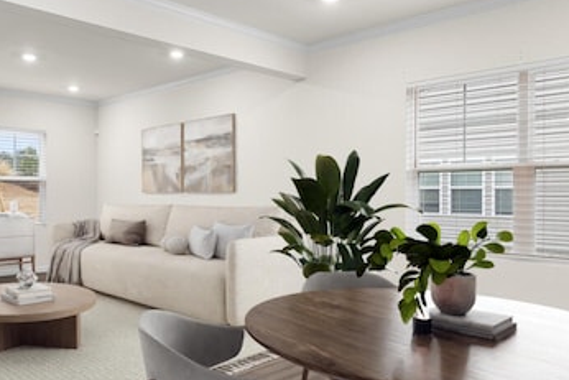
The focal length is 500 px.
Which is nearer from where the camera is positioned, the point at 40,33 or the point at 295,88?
the point at 40,33

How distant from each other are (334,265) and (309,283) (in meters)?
0.78

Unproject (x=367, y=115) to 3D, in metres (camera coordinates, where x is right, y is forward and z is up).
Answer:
(0.71, 4.67, 0.66)

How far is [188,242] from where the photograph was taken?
5.02 meters

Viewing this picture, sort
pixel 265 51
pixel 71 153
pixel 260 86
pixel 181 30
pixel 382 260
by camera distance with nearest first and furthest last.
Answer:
pixel 382 260 < pixel 181 30 < pixel 265 51 < pixel 260 86 < pixel 71 153

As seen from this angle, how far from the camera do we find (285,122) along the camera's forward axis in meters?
5.29

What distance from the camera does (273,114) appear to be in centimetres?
539

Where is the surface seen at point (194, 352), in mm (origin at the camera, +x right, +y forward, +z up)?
(-320, 1734, -572)

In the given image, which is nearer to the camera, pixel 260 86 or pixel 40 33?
pixel 40 33

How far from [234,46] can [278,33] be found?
52cm

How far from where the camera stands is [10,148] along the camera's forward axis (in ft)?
21.7

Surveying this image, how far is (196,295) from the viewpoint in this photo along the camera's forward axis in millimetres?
4244

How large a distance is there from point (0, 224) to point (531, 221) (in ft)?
19.2

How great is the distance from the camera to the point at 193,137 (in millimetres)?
6166

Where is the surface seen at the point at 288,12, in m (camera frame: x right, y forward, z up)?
(0.01, 4.15, 1.44)

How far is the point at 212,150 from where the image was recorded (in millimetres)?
5949

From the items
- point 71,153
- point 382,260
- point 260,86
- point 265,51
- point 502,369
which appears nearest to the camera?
point 502,369

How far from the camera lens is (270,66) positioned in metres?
4.73

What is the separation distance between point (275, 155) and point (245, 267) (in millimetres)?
1625

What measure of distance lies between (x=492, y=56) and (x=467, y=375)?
3391mm

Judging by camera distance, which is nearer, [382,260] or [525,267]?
[382,260]

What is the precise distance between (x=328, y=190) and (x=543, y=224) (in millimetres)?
1750

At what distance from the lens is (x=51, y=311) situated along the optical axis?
10.2 feet
